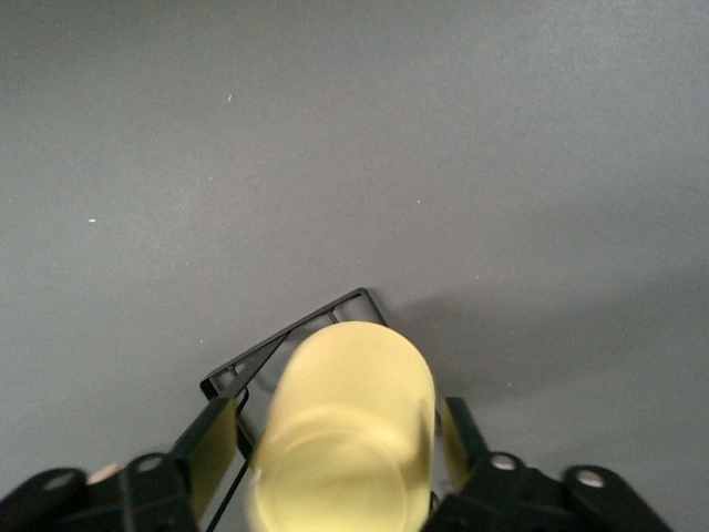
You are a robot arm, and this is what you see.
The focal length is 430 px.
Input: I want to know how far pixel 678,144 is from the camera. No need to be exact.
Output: 25 centimetres.
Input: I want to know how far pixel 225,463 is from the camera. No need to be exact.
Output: 15 centimetres.
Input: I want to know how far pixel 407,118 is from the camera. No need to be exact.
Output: 26 centimetres.
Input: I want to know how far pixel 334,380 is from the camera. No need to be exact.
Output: 16 centimetres.
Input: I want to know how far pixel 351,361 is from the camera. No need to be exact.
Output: 18 centimetres.
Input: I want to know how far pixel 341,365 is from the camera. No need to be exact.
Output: 17 centimetres.
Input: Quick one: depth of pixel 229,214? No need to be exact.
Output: 28 centimetres.
